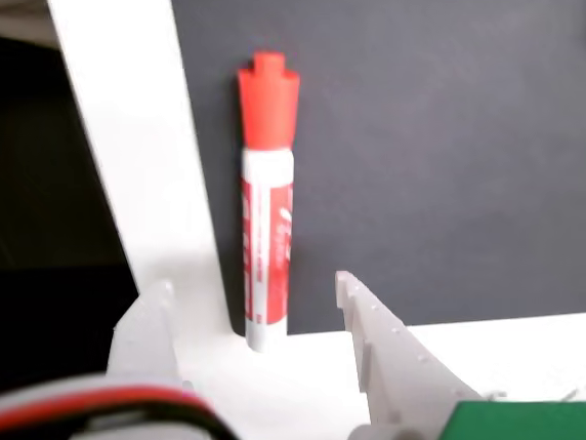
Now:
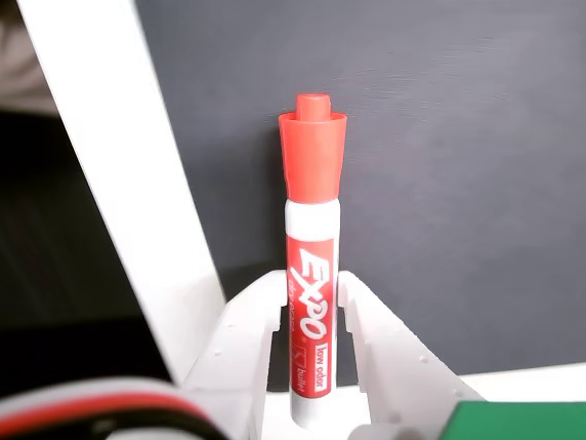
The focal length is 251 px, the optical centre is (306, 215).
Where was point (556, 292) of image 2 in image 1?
[496, 249]
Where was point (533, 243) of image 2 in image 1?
[485, 207]
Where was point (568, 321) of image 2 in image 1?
[501, 274]
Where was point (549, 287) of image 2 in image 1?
[491, 245]
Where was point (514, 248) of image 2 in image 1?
[471, 210]
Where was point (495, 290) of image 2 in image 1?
[451, 246]
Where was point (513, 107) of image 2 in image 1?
[489, 84]
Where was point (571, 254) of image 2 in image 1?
[511, 218]
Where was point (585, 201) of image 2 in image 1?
[529, 174]
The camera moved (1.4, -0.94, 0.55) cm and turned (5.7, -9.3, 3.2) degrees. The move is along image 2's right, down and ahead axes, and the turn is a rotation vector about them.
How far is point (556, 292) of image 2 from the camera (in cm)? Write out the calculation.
In image 1: (496, 249)
Lens distortion: small
Corrected for the turn = (496, 249) rotated by (-5.7, 9.3, -3.2) degrees = (577, 269)
Disparity in y = 269 - 292 = -23 px
Pixels from centre = 269 - 215 = 54 px
Depth = (focal length · move down - pixels from centre · move ahead) / disparity = (251 · (-0.94) - 54 · 0.55) / (-23) = (-235.94 - 29.7) / (-23) = -265.64 / (-23) = 11.5 cm
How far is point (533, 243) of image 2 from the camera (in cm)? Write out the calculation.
In image 1: (485, 207)
Lens distortion: small
Corrected for the turn = (485, 207) rotated by (-5.7, 9.3, -3.2) degrees = (555, 220)
Disparity in y = 220 - 243 = -23 px
Pixels from centre = 220 - 215 = 5 px
Depth = (focal length · move down - pixels from centre · move ahead) / disparity = (251 · (-0.94) - 5 · 0.55) / (-23) = (-235.94 - 2.75) / (-23) = -238.69 / (-23) = 10.4 cm
